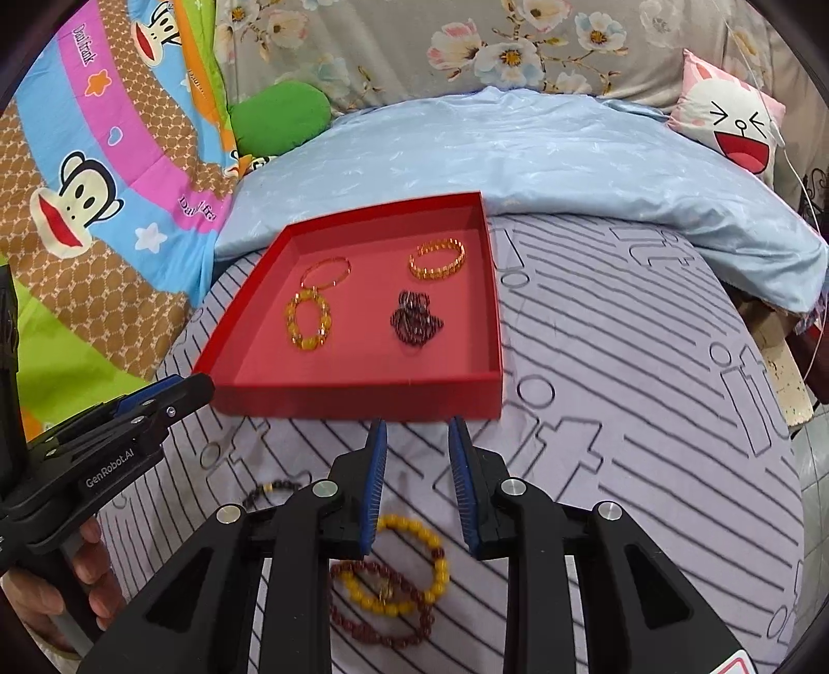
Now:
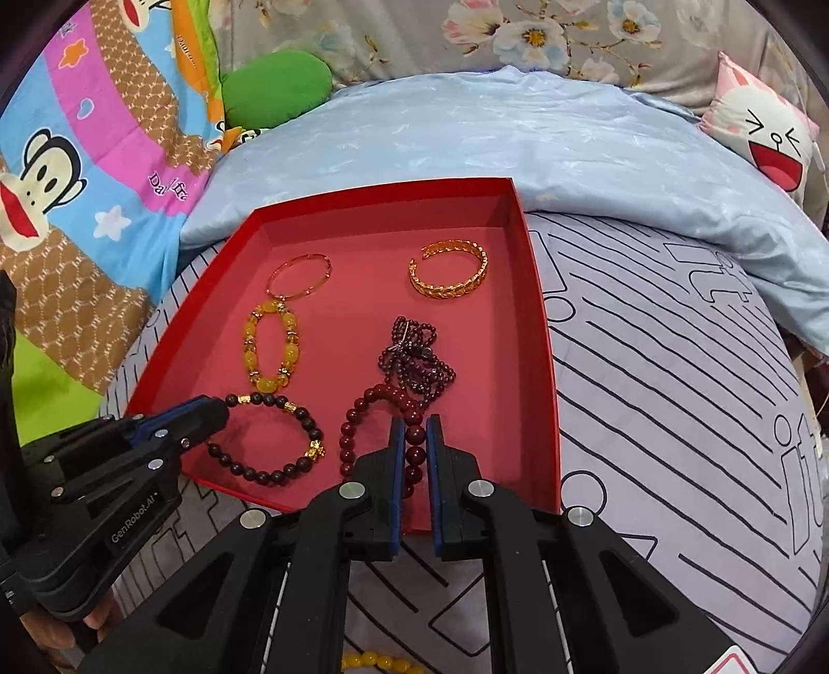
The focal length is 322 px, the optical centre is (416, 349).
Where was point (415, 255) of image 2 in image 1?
[413, 252]
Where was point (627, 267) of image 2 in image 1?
[574, 247]
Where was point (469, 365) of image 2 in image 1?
[452, 318]
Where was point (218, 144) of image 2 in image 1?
[235, 171]
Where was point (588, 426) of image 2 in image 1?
[537, 349]
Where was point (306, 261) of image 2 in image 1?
[331, 262]
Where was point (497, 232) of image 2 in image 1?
[473, 232]
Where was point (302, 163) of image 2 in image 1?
[316, 187]
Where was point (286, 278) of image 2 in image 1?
[315, 275]
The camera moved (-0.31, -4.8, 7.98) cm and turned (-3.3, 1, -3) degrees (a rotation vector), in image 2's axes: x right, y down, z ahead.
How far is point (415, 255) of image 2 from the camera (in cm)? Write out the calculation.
Same point in image 1: (413, 252)
Lens distortion: small
Corrected for the turn = (413, 252) rotated by (3.3, -1, 3) degrees = (413, 231)
Shift in y = 231 - 255 = -24 px
Pixels from centre = 231 - 349 = -118 px
Depth = (focal length * move down - pixels from centre * move ahead) / shift = (322 * (-4.8) - (-118) * 7.98) / (-24) = (-1545.6 - (-941.64)) / (-24) = -603.96 / (-24) = 25.2 cm
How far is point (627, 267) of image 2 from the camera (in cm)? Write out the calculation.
Same point in image 1: (574, 247)
Lens distortion: too large to triangulate
Depth by eye ~ 20.8 cm
